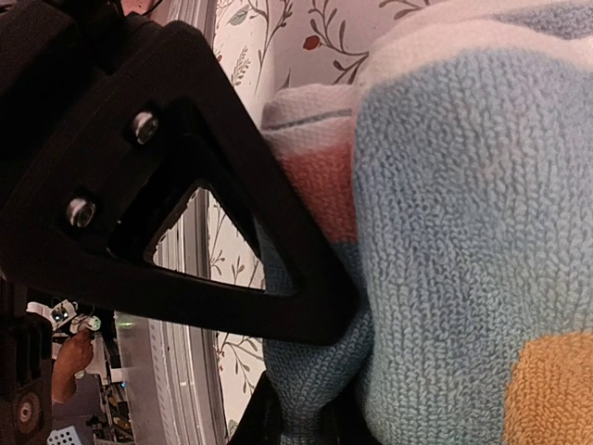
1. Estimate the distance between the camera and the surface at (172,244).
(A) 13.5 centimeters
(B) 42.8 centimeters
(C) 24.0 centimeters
(C)
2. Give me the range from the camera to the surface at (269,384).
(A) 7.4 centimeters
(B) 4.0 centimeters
(A)
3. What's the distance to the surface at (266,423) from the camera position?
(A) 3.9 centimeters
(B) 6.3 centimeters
(B)
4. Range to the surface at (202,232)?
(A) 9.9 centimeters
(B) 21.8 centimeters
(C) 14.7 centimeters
(B)
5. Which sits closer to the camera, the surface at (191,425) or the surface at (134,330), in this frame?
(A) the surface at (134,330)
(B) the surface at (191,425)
(B)
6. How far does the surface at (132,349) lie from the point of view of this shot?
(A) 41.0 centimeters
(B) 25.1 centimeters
(A)
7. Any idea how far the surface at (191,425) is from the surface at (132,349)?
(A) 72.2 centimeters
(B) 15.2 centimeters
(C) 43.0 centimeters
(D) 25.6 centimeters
(D)
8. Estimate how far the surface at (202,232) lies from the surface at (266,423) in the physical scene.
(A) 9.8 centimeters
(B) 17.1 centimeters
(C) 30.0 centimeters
(B)
